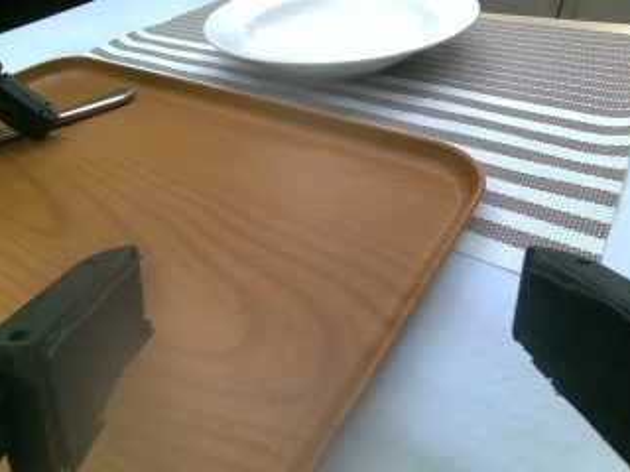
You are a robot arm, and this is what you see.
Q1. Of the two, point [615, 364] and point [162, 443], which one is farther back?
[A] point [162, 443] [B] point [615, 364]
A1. A

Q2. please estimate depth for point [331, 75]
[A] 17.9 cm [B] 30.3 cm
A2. B

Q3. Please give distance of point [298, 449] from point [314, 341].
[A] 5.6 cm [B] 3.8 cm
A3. B

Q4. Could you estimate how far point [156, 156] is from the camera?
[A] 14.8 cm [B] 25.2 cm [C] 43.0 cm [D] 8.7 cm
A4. B

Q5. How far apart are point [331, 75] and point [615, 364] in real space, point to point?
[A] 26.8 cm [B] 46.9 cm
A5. A

